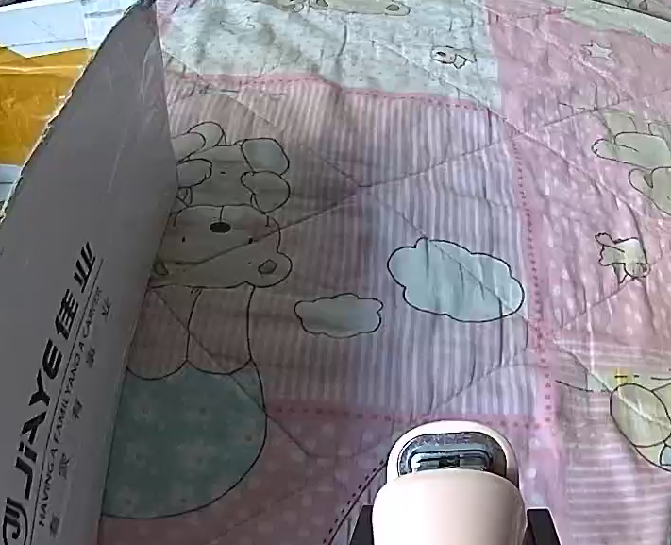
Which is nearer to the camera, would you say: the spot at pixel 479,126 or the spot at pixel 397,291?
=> The spot at pixel 397,291 is closer to the camera.
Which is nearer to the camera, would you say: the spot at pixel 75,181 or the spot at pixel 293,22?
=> The spot at pixel 75,181 is closer to the camera.
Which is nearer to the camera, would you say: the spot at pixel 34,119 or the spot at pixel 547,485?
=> The spot at pixel 547,485 is closer to the camera.
